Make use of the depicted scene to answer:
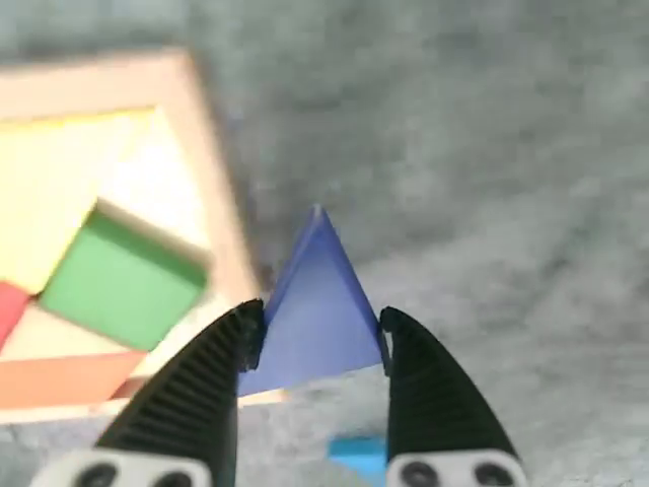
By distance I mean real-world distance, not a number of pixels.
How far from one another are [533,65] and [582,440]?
174 millimetres

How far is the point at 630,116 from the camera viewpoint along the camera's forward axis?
0.111m

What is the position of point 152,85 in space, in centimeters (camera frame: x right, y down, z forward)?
(-3.6, -3.3, 9.9)

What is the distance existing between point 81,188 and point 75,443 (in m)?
0.150

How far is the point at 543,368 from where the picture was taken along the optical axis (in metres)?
0.171

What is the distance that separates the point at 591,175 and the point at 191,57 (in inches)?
4.10

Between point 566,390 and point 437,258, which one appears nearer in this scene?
point 437,258

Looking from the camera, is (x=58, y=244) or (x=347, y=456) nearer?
(x=58, y=244)

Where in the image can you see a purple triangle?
(316,294)

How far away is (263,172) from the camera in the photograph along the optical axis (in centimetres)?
12.2

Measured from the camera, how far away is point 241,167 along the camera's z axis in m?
0.121

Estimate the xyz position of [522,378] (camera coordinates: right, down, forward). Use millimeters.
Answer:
(77, 53, 175)

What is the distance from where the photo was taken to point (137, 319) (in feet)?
0.452

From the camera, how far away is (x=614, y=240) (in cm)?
13.4

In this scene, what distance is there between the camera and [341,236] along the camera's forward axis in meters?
0.135

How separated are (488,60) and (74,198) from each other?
0.342 ft

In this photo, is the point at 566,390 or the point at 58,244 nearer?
the point at 58,244

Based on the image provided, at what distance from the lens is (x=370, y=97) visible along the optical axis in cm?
10.9
